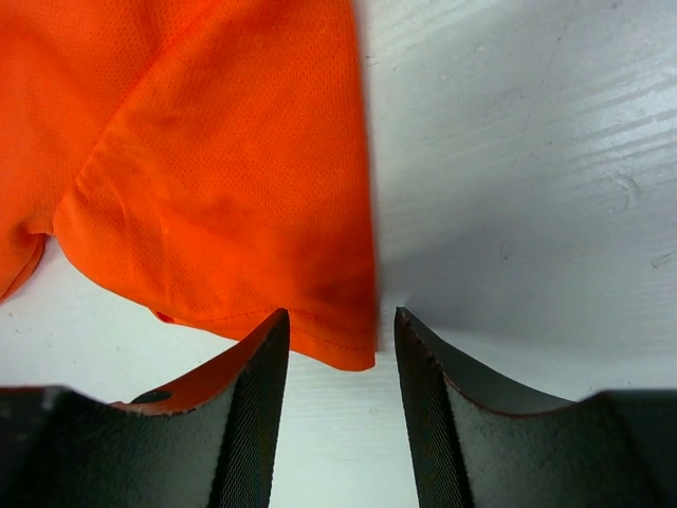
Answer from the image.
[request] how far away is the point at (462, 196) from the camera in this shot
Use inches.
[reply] It's roughly 4.8 in from the lens.
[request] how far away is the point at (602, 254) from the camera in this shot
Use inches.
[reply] It's roughly 4.5 in from the lens.
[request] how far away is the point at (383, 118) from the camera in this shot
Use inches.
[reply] It's roughly 4.7 in from the lens.
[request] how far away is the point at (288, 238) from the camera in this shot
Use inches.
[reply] It's roughly 6.0 in from the lens.
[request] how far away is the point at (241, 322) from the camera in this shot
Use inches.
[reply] It's roughly 7.1 in from the lens.
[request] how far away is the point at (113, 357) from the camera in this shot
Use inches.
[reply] It's roughly 9.7 in from the lens.
